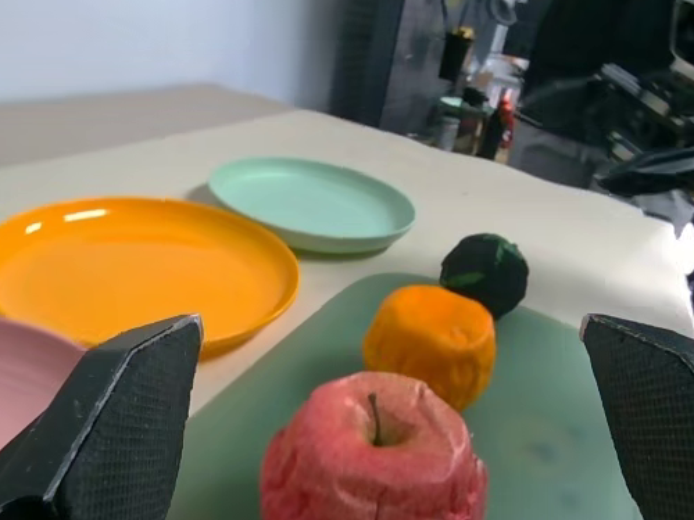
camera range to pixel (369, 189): 22.4 inches
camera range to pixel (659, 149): 13.7 inches
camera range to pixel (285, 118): 33.1 inches
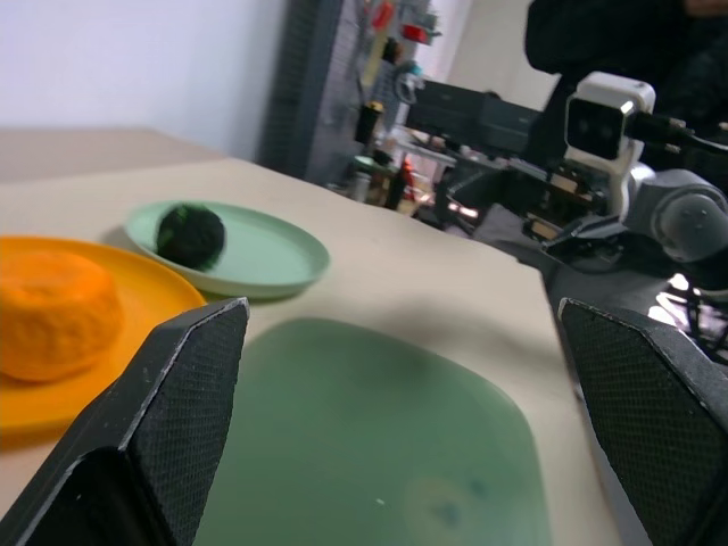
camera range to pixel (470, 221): 12.8 inches
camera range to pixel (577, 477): 11.4 inches
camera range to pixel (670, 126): 10.4 inches
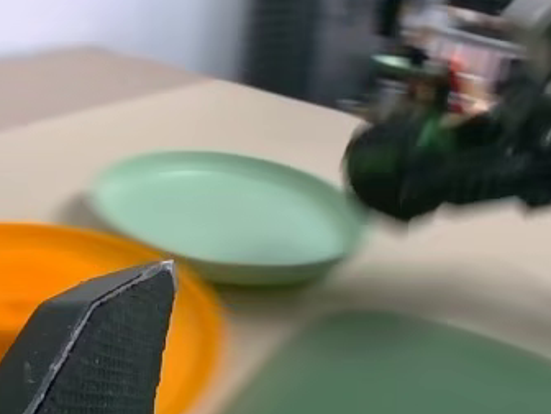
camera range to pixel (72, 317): 3.0 inches
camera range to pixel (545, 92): 12.9 inches
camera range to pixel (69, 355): 2.7 inches
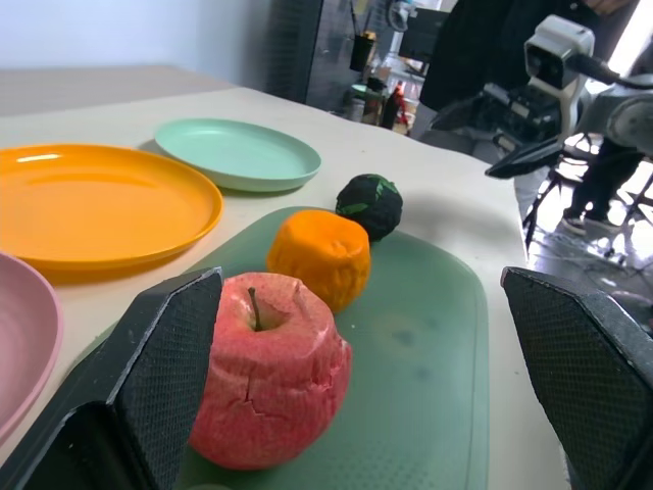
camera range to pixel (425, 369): 9.6 inches
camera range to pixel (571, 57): 12.4 inches
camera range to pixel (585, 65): 12.6 inches
